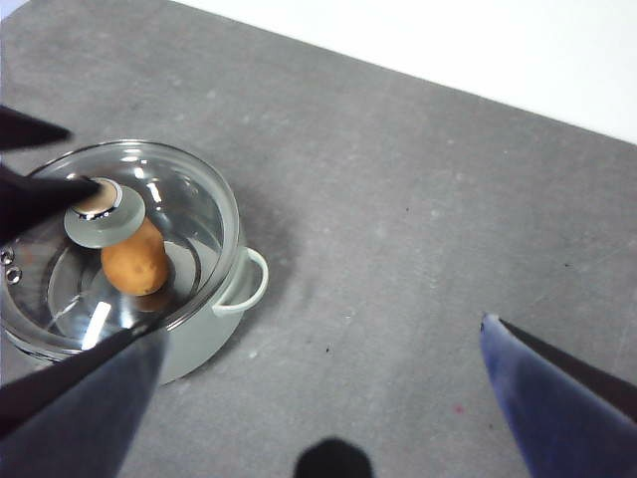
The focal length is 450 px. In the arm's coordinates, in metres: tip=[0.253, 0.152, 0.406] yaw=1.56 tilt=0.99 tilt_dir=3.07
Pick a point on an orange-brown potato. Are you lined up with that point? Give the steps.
Orange-brown potato: pixel (135, 263)
Where the gripper would land if it went straight down: below the image
Error right in the image ≈ -0.166 m
Error up in the image ≈ 0.188 m
Image right, in the arm's axes = (cos(yaw), sin(yaw)) = (cos(1.56), sin(1.56)) = (0.011, 1.000)
Image up, in the arm's axes = (-sin(yaw), cos(yaw)) = (-1.000, 0.011)
Move = error right × image right + error up × image up = -0.166 × (0.011, 1.000) + 0.188 × (-1.000, 0.011) = (-0.190, -0.164) m
New position = tip + move = (0.253, 0.152) + (-0.190, -0.164) = (0.063, -0.012) m
Distance to move = √((-0.190)² + (-0.164)²) = 0.251 m
Lined up (within 0.02 m)? 0.251 ≥ 0.02, so no
